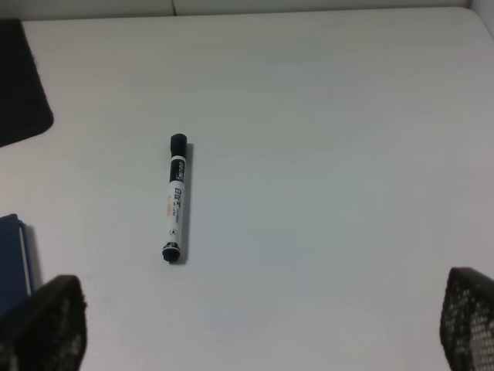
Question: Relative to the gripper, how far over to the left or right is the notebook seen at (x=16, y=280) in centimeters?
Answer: 18.9cm left to line up with the notebook seen at (x=16, y=280).

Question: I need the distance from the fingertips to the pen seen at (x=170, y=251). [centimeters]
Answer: Close to 28.6cm.

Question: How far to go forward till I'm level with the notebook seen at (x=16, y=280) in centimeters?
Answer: 22.6cm or so.

